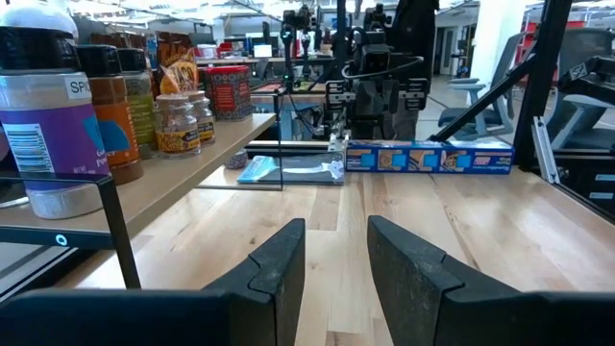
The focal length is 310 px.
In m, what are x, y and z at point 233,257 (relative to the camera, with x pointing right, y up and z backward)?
(-0.099, -0.107, -0.408)

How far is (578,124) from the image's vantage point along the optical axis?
1.482m

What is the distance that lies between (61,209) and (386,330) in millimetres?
282

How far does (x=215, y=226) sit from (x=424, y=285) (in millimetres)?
451

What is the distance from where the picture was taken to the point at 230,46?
3.726 meters

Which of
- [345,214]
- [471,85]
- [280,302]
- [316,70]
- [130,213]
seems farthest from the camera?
[316,70]

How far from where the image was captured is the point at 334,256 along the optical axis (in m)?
0.406

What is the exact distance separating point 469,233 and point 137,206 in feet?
1.405

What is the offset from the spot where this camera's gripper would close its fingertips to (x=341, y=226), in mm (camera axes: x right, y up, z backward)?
(39, -58, -366)

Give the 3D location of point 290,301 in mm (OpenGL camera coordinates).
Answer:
(-4, -29, -73)

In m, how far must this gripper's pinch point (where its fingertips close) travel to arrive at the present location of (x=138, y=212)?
0.158

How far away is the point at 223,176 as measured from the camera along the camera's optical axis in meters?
0.681

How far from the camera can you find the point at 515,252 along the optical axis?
404mm

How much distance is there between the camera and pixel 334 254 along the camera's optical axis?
0.410m

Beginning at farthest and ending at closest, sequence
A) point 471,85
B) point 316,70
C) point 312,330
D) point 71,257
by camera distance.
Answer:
point 316,70 → point 471,85 → point 71,257 → point 312,330

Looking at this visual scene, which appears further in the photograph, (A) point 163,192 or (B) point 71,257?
(B) point 71,257

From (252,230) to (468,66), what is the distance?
157.82 inches

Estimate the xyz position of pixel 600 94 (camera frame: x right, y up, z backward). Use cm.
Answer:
(60.2, 16.7, -63.7)

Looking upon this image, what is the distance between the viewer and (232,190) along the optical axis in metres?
0.608

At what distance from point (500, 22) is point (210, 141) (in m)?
3.781

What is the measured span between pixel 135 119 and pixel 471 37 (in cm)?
425.7

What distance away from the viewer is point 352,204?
0.544 m

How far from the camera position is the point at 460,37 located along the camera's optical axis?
12.371 ft

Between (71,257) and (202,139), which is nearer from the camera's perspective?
(202,139)

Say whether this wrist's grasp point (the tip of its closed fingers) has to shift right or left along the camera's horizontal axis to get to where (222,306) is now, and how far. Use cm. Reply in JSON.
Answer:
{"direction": "left", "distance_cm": 2.0}

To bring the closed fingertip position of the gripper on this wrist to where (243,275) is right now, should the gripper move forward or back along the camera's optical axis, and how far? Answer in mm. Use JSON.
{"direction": "back", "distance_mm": 45}

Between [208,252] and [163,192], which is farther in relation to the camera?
[208,252]
